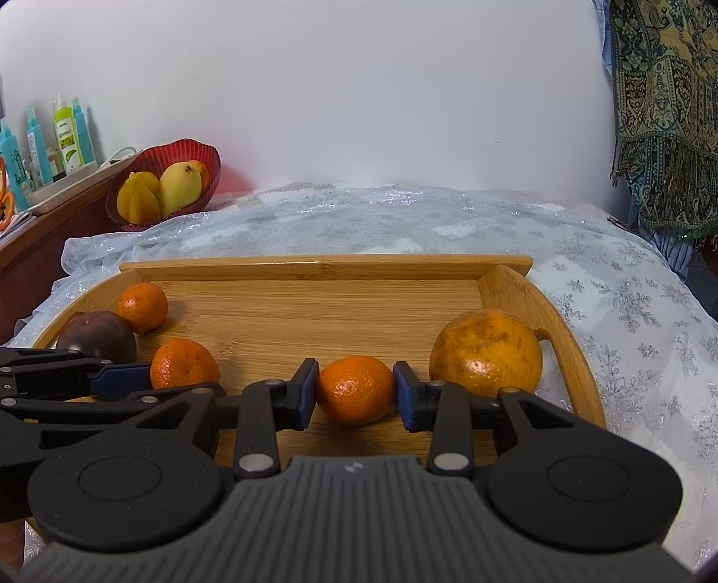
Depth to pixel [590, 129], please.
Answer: approximately 42.5 centimetres
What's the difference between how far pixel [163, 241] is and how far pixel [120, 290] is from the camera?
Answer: approximately 12.0 centimetres
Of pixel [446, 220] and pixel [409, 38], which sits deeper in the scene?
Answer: pixel [409, 38]
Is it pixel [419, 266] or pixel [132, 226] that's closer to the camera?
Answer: pixel [419, 266]
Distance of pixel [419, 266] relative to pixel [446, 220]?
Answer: approximately 14.5 centimetres
